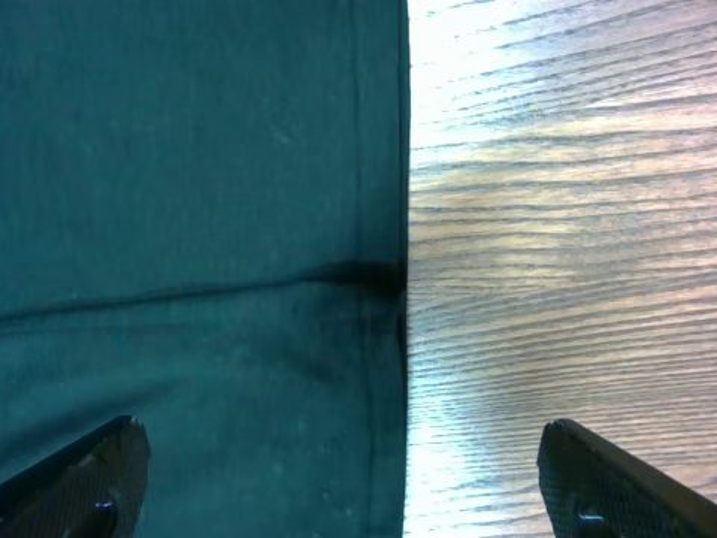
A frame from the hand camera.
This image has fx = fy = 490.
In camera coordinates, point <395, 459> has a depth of 23.6 centimetres.
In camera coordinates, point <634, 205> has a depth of 19.8 centimetres.
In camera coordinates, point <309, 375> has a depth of 22.8 centimetres.
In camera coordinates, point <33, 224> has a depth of 22.5 centimetres.
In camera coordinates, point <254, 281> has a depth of 21.9 centimetres.
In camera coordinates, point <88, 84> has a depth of 20.6 centimetres.
